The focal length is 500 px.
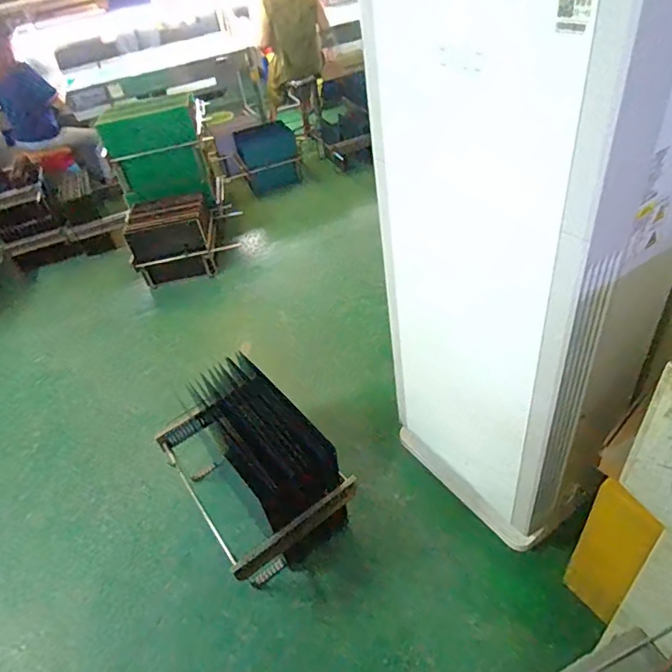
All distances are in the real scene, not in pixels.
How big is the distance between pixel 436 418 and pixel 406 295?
17.21 inches

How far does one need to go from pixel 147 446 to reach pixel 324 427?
0.71 meters

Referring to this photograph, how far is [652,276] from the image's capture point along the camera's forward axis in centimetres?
110.8

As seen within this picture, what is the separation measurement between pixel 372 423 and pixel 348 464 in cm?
18.5

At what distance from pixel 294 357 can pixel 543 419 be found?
1.32 metres

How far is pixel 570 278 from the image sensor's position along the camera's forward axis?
2.934ft

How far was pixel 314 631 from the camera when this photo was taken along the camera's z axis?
146.1 centimetres

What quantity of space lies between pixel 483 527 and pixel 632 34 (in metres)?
1.46

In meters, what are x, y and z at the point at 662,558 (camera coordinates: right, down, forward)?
(0.509, 0.346, 0.781)

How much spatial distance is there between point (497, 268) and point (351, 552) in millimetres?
985

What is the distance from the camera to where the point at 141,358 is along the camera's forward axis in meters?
2.49

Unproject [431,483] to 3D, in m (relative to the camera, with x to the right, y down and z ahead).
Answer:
(0.341, 0.525, 1.789)

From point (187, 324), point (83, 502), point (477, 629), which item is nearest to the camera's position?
point (477, 629)

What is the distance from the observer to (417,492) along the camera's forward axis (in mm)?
1739

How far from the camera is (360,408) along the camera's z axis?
2.02 m

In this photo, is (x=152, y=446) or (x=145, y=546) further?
(x=152, y=446)

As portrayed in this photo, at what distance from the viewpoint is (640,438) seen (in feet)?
2.32

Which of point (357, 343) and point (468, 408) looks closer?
point (468, 408)

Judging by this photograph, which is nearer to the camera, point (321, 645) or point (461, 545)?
point (321, 645)

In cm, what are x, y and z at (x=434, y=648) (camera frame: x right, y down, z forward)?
(27.2, 86.7, 138.9)

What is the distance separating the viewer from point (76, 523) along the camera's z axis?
5.916 ft

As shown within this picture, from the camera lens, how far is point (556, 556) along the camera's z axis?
1.50 meters

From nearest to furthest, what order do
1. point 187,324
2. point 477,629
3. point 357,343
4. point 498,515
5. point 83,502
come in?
1. point 477,629
2. point 498,515
3. point 83,502
4. point 357,343
5. point 187,324
